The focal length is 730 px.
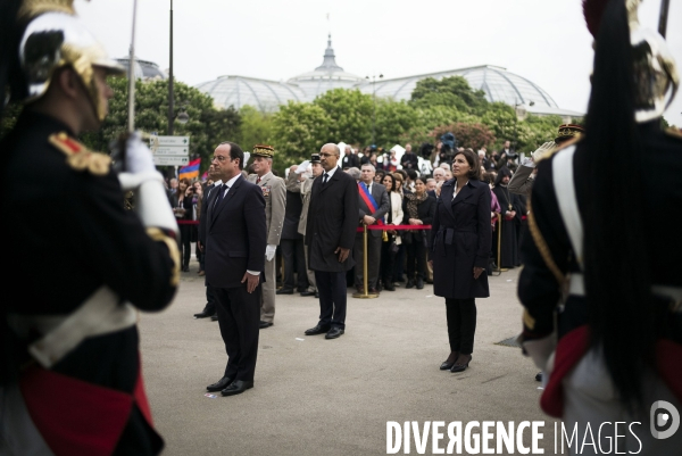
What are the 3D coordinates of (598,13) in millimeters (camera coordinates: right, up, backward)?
(924, 771, -2633)

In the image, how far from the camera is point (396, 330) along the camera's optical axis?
8.96 metres

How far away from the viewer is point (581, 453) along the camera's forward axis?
8.31ft

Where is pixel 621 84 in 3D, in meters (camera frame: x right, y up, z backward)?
(0.89, 0.46, -2.33)

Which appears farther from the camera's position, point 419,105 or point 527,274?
point 419,105

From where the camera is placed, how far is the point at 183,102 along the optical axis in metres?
52.6

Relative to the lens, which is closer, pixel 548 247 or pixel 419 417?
pixel 548 247

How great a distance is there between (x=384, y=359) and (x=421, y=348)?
2.22 ft

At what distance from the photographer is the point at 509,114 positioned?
190 feet

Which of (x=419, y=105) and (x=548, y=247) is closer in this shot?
(x=548, y=247)

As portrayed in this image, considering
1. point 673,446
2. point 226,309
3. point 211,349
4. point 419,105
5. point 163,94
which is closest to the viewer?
point 673,446

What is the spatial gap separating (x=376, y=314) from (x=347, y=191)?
6.77ft

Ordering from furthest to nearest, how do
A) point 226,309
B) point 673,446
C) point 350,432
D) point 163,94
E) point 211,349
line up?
point 163,94 → point 211,349 → point 226,309 → point 350,432 → point 673,446

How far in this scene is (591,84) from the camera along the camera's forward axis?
2.46 m

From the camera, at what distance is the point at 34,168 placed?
2129 millimetres

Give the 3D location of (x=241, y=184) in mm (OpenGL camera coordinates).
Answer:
(-875, 380, -6453)

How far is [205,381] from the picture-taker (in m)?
6.65

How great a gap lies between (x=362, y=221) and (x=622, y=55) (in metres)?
9.62

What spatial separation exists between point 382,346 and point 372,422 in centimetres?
269

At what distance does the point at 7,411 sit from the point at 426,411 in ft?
12.8

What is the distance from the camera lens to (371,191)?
12.3 metres

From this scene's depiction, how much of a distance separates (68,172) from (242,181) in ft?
14.3

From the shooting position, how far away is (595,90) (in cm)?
240
